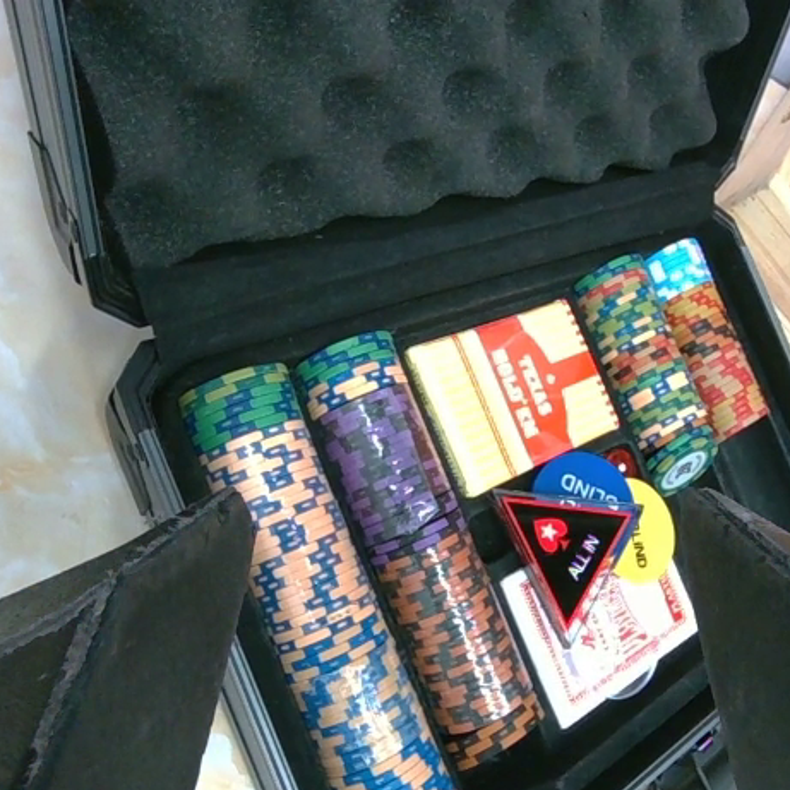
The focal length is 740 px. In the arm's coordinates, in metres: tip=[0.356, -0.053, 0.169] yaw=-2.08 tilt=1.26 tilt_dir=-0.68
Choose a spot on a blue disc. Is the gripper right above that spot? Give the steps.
Blue disc: pixel (581, 475)
Going straight down, the gripper lands at: (306, 570)
Gap right in the picture ≈ 0.125 m
Gap up in the picture ≈ 0.051 m
Picture right, in the arm's axes = (cos(yaw), sin(yaw)) = (cos(-2.08), sin(-2.08)) = (-0.487, -0.873)
Picture up, in the arm's axes = (-sin(yaw), cos(yaw)) = (0.873, -0.487)
Move = gap right × picture right + gap up × picture up = 0.125 × (-0.487, -0.873) + 0.051 × (0.873, -0.487) = (-0.016, -0.134) m
Goal = tip + move = (0.356, -0.053) + (-0.016, -0.134) = (0.340, -0.187) m
Length of the move = √((-0.016)² + (-0.134)²) = 0.135 m
Lined up (within 0.02 m)? 0.135 ≥ 0.02, so no
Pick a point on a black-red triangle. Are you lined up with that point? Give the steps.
Black-red triangle: pixel (571, 552)
Going straight down, the gripper lands at: (306, 570)
Gap right in the picture ≈ 0.115 m
Gap up in the picture ≈ 0.016 m
Picture right, in the arm's axes = (cos(yaw), sin(yaw)) = (cos(-2.08), sin(-2.08)) = (-0.487, -0.873)
Picture up, in the arm's axes = (-sin(yaw), cos(yaw)) = (0.873, -0.487)
Move = gap right × picture right + gap up × picture up = 0.115 × (-0.487, -0.873) + 0.016 × (0.873, -0.487) = (-0.042, -0.108) m
Goal = tip + move = (0.356, -0.053) + (-0.042, -0.108) = (0.314, -0.161) m
Length of the move = √((-0.042)² + (-0.108)²) = 0.116 m
Lined up (within 0.02 m)? 0.116 ≥ 0.02, so no
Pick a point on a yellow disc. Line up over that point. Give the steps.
Yellow disc: pixel (646, 556)
Going straight down, the gripper lands at: (306, 570)
Gap right in the picture ≈ 0.161 m
Gap up in the picture ≈ 0.019 m
Picture right, in the arm's axes = (cos(yaw), sin(yaw)) = (cos(-2.08), sin(-2.08)) = (-0.487, -0.873)
Picture up, in the arm's axes = (-sin(yaw), cos(yaw)) = (0.873, -0.487)
Move = gap right × picture right + gap up × picture up = 0.161 × (-0.487, -0.873) + 0.019 × (0.873, -0.487) = (-0.062, -0.150) m
Goal = tip + move = (0.356, -0.053) + (-0.062, -0.150) = (0.294, -0.203) m
Length of the move = √((-0.062)² + (-0.150)²) = 0.162 m
Lined up to begin with (within 0.02 m)? 0.162 ≥ 0.02, so no
